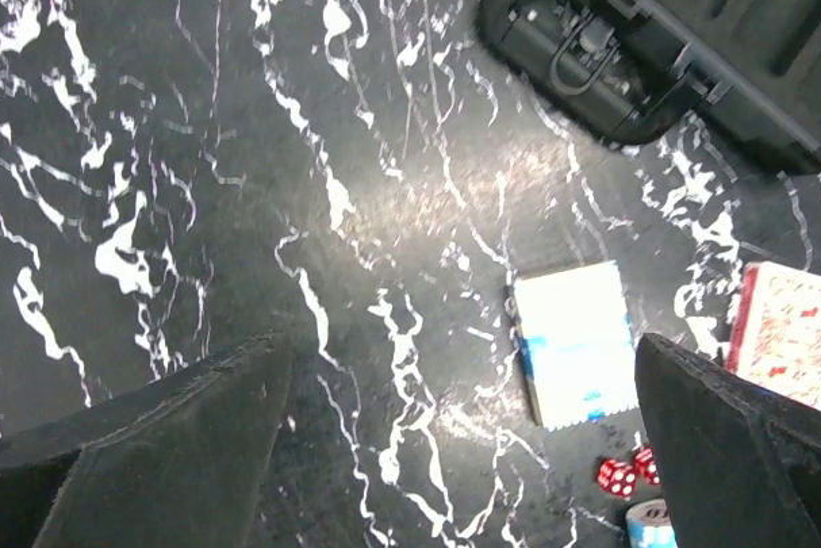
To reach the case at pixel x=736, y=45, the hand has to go right.
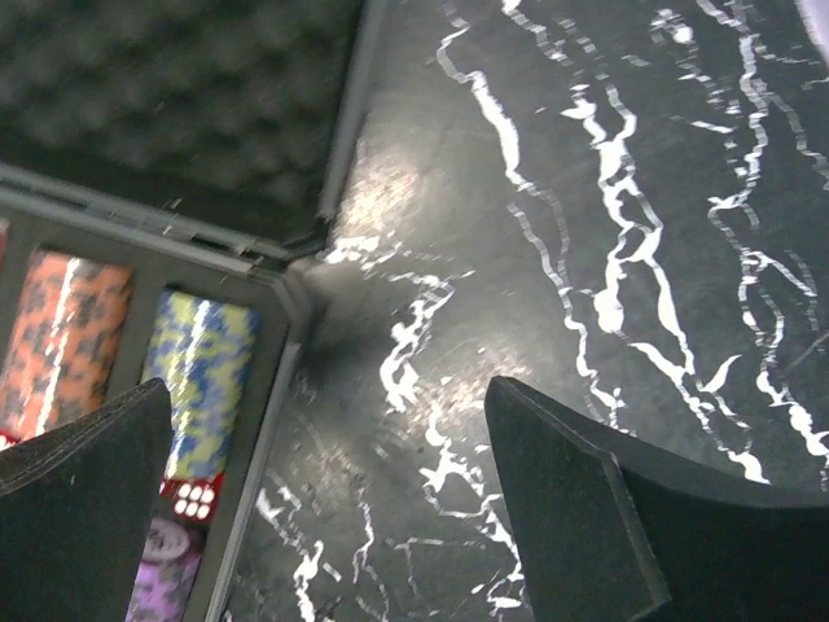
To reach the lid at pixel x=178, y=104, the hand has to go left.
